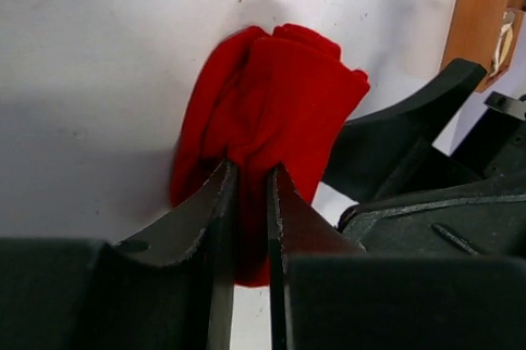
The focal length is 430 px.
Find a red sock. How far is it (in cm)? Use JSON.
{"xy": [274, 98], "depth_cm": 14.2}
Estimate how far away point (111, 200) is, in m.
0.132
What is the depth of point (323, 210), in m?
0.286
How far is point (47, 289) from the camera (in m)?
0.032
